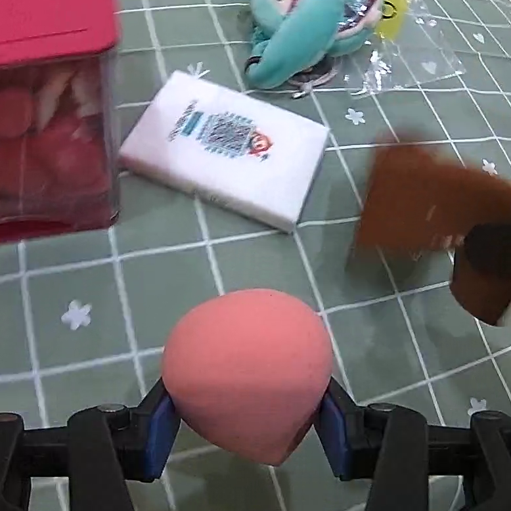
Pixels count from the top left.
Q: Of the pink sponge at (247, 364) and the teal plush doll at (316, 0), which is a longer way from the camera?
A: the teal plush doll
Q: For a 0.71 inches opening, is the pink sponge at (247, 364) narrow enough?
A: nope
